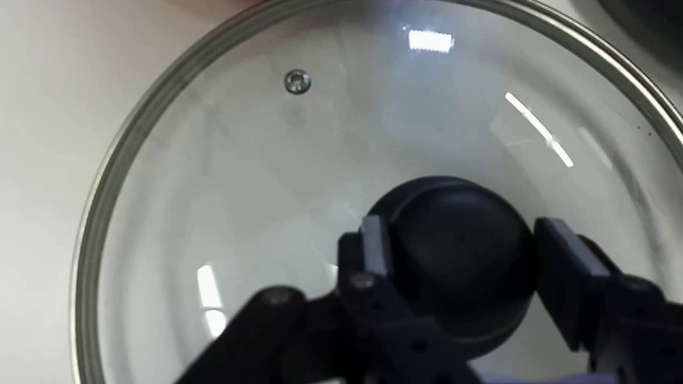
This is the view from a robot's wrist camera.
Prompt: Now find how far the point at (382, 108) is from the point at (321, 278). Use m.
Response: 0.078

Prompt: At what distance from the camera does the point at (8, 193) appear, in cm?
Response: 23.7

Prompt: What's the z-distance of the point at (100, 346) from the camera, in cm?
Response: 21.5

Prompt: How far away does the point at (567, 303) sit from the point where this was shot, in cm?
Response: 14.1

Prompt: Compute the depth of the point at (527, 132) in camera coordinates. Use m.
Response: 0.250

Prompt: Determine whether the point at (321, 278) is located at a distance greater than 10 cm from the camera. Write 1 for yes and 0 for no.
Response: 1

